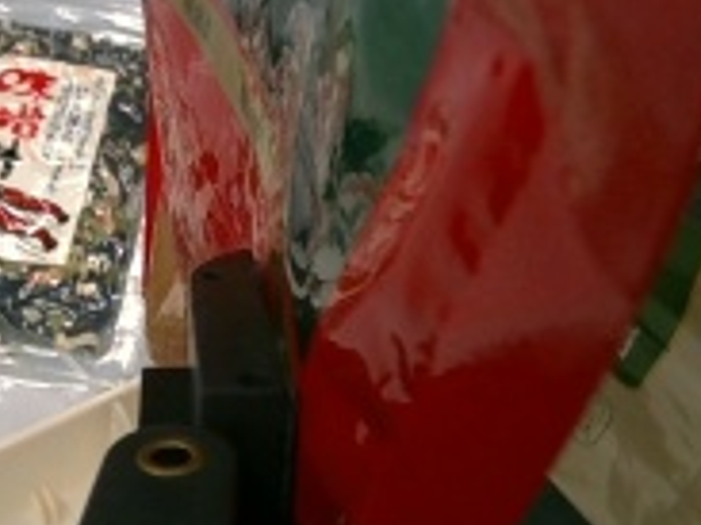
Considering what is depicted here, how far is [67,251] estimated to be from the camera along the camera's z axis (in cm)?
32.2

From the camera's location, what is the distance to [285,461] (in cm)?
8.1

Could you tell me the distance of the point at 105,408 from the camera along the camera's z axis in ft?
0.815

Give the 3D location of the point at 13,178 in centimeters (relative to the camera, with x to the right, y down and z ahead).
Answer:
(-14.4, -3.6, 33.6)

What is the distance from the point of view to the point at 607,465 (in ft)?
0.645

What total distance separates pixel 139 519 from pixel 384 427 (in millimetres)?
20

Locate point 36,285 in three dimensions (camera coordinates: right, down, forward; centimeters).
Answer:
(-12.2, 0.9, 30.9)

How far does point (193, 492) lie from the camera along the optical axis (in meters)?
0.067

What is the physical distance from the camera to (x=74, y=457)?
256 mm

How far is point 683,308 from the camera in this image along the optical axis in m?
0.166

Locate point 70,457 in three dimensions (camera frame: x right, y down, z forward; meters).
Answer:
(-0.089, 0.063, 0.254)

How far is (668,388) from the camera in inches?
6.89

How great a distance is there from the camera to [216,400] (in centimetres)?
7.9
